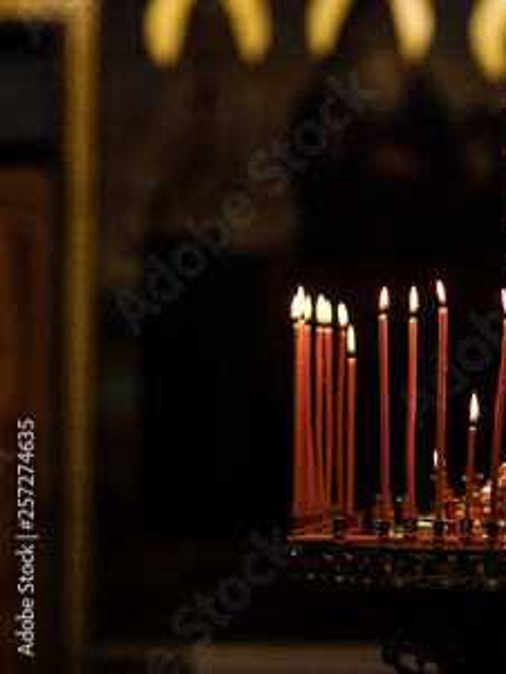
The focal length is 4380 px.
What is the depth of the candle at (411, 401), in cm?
383.2
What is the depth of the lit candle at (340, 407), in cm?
408.4
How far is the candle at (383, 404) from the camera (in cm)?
391.6
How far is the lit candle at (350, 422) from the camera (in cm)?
398.3
